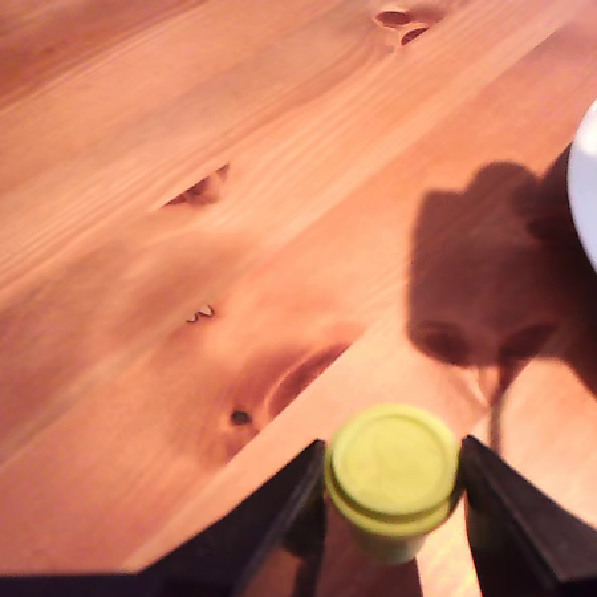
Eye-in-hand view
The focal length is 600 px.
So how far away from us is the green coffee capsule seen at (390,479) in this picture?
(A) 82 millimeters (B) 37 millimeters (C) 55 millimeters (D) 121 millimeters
(D)
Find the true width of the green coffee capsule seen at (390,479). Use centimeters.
2.9 centimeters.
